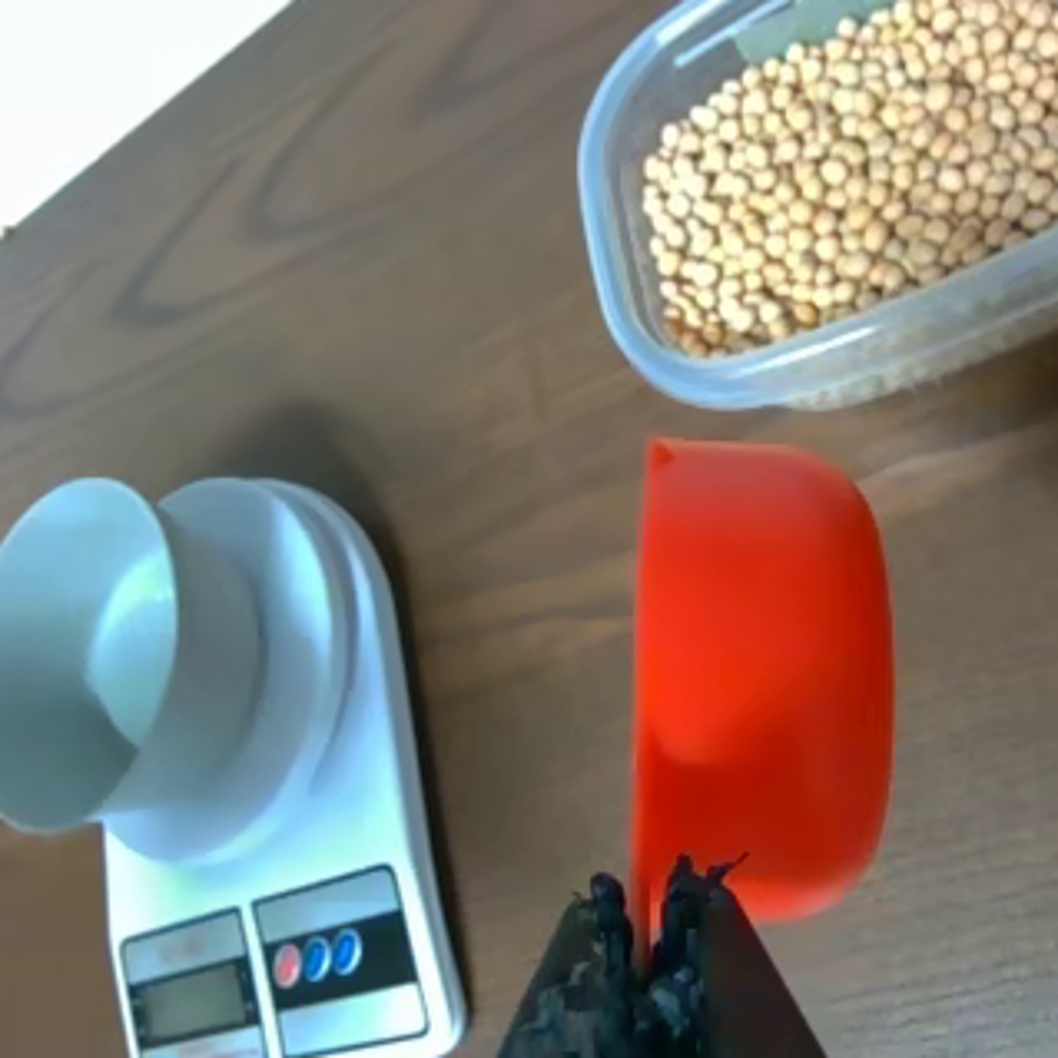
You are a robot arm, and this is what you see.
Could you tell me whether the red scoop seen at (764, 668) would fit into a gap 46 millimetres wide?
Yes
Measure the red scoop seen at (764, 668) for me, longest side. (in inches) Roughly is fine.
2 inches
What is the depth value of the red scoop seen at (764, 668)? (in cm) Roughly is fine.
11 centimetres
